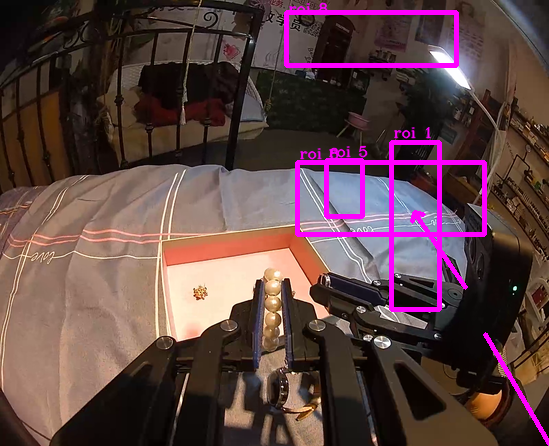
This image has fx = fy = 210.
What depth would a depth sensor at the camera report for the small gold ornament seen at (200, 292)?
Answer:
24.5 cm
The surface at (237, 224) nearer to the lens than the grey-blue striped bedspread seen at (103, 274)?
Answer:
Nope
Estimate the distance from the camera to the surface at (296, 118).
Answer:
231.6 cm
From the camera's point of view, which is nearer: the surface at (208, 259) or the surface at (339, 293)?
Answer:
The surface at (339, 293)
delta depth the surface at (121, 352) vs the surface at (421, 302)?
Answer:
2.1 cm
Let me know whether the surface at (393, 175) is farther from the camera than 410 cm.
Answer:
Nope
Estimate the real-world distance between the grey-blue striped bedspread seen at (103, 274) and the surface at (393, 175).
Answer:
269.9 cm
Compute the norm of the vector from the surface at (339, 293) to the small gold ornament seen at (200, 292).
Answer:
17.3 cm
